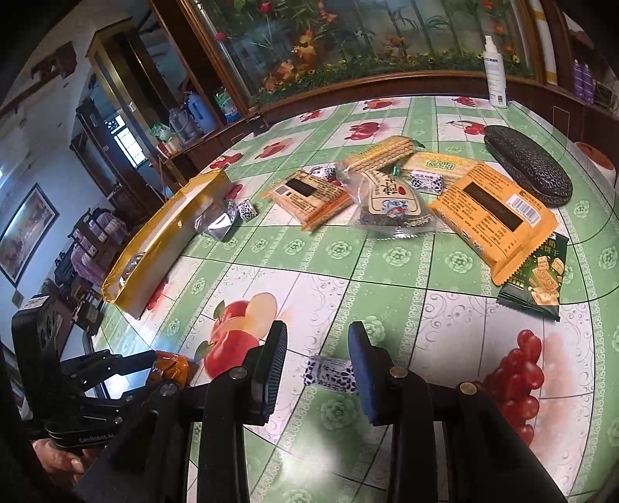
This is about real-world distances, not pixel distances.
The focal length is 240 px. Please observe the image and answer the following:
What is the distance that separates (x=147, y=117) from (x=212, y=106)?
2.753 ft

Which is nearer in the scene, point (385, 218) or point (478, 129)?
point (385, 218)

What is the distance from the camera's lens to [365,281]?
0.594 ft

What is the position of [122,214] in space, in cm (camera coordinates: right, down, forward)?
(-351.8, -94.1, 318.3)

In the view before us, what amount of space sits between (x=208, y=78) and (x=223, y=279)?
5.795 ft

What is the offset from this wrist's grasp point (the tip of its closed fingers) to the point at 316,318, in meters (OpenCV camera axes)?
(-0.001, 0.002, 0.045)

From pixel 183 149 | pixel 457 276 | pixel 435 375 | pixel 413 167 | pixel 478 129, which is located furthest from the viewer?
pixel 183 149

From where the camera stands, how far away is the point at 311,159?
1.176ft

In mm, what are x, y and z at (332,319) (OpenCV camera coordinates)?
(12, 38, 169)

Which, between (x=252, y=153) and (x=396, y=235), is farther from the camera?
(x=252, y=153)

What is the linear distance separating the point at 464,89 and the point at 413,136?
0.963 metres

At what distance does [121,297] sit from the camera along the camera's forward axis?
0.779 feet

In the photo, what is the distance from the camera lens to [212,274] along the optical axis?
0.258 meters

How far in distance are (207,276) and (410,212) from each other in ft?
0.741

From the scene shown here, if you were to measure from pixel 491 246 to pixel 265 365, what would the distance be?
0.160m

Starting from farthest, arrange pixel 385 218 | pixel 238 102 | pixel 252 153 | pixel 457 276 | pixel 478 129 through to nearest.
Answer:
pixel 238 102 > pixel 252 153 > pixel 478 129 > pixel 385 218 > pixel 457 276

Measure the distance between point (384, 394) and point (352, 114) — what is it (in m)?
0.569

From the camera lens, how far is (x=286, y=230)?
256 millimetres

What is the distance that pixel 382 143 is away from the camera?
0.252 m

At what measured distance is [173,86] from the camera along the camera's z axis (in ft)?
4.812

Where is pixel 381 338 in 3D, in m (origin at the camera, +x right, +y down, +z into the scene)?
(0.043, 0.047, 0.147)

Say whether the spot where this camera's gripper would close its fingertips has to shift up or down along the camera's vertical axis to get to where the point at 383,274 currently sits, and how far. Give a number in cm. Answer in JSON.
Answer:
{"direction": "up", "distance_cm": 3.1}

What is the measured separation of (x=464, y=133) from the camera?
27.0 cm

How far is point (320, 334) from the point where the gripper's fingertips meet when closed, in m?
0.038

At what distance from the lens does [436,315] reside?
14.1cm

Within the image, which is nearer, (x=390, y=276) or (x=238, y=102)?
(x=390, y=276)

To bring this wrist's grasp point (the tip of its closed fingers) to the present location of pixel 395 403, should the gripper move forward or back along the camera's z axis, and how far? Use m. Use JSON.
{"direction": "back", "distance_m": 0.065}
